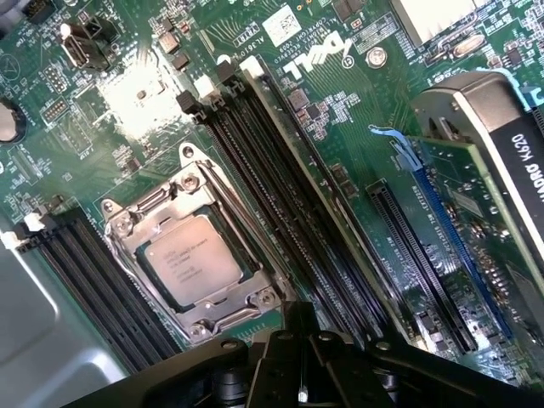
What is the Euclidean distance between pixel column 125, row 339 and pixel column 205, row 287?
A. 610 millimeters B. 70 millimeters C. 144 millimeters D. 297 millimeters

B. 70 millimeters

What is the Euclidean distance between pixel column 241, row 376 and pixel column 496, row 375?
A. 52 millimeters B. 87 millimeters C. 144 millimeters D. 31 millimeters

C. 144 millimeters

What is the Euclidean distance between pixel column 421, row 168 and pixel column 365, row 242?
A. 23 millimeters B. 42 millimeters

B. 42 millimeters

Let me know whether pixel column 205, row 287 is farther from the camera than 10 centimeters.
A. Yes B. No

A. Yes

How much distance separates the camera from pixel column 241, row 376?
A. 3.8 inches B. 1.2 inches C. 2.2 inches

A. 3.8 inches

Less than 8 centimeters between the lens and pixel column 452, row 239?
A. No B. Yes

A. No

